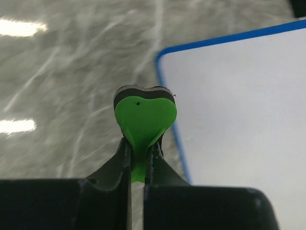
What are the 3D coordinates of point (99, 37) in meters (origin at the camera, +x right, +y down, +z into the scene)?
(-0.057, -0.083, 0.219)

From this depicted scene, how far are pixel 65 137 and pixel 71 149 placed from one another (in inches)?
0.67

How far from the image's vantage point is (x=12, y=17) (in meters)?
0.184

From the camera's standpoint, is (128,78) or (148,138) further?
(128,78)

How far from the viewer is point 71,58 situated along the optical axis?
8.43 inches

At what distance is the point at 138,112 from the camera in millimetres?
119

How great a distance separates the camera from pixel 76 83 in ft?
0.734

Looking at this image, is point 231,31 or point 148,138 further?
point 231,31

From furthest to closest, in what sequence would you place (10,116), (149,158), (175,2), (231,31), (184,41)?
(231,31), (184,41), (175,2), (10,116), (149,158)

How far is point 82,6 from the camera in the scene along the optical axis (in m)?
0.204

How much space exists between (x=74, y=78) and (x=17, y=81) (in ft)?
0.175

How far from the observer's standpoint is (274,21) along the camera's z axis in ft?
1.018

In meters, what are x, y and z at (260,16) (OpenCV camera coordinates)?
(0.155, -0.141, 0.297)

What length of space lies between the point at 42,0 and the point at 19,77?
75mm

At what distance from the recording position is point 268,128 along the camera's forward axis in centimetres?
28.3

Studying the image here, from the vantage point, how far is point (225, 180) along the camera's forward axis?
0.323 meters

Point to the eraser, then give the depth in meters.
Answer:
(144,115), 0.120 meters

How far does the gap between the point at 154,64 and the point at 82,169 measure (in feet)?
0.524

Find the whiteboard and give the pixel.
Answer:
(247,112)
